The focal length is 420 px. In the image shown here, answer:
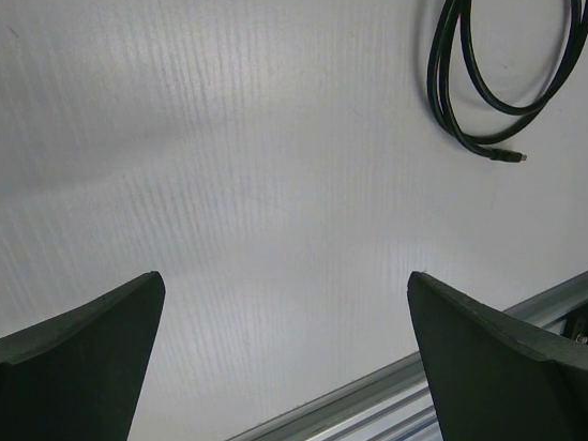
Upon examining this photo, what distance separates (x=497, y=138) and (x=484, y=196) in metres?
0.045

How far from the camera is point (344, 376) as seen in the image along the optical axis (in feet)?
1.059

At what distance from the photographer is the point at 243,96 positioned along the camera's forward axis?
0.680 feet

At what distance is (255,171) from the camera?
22.5cm

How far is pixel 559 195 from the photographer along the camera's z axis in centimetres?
37.1

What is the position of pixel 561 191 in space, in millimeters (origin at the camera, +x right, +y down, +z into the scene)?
(236, -26, 371)

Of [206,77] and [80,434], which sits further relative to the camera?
[206,77]

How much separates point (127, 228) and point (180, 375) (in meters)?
0.101

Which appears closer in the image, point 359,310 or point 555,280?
point 359,310

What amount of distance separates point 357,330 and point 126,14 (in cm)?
24.4

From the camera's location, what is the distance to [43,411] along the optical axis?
0.076 meters

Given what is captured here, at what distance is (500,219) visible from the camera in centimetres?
34.3

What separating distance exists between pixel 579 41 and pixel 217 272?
292 mm

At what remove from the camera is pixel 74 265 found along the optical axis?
0.197m

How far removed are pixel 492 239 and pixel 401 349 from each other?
0.388 feet

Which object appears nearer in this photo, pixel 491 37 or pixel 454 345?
pixel 454 345

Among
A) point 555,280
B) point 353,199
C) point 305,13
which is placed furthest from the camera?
point 555,280

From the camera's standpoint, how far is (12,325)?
0.633 feet

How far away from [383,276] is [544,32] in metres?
0.200

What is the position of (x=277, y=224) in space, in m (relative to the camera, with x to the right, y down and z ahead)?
(-0.009, 0.002, 0.243)

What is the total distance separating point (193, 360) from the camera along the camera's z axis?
24.9cm

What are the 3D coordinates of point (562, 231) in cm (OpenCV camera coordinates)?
(25.5, 1.1, 39.8)

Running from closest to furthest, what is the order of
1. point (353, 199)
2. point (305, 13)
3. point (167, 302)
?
point (305, 13) → point (167, 302) → point (353, 199)
